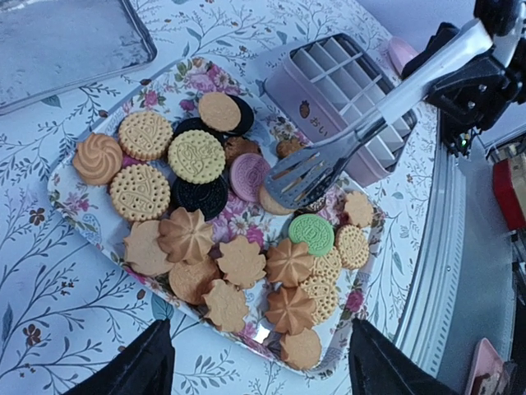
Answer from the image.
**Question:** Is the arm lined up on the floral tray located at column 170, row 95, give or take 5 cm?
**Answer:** no

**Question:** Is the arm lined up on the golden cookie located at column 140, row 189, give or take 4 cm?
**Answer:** no

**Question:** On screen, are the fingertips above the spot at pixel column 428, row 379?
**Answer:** yes

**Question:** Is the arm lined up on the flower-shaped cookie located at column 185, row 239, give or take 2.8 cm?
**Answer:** no

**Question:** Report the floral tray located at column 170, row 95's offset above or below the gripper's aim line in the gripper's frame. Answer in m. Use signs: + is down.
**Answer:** -0.065

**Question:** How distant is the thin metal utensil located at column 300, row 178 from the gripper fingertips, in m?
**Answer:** 0.138

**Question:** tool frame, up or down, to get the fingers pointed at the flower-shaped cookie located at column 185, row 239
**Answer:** down

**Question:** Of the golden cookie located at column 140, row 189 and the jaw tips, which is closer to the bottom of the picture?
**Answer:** the jaw tips

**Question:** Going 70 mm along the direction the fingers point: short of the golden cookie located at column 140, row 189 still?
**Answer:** yes

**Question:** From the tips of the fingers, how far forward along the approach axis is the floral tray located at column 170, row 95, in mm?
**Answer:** 209

